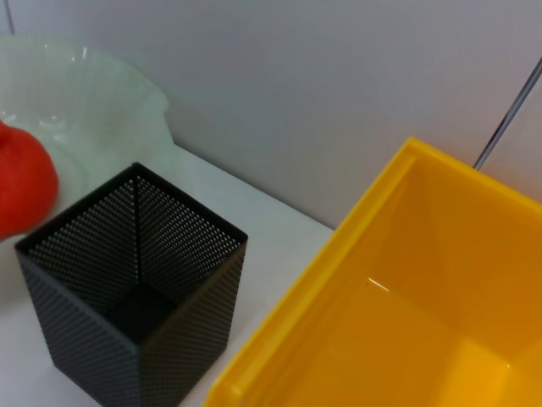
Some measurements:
How far is the yellow bin located at (406, 322) located from the point at (518, 126)? Roughly is fine. 15cm
Determine whether the point at (349, 26) or the point at (204, 63) is closer to the camera. the point at (349, 26)
Between the yellow bin located at (406, 322) and the point at (518, 126), what's closest to the camera? the point at (518, 126)
depth from camera for the point at (516, 241)
Roughly is fine. 29cm
distance camera the point at (434, 261)
Roughly is fine. 33cm
I'd like the distance from the camera to the point at (262, 153). Roughly is fine. 39cm
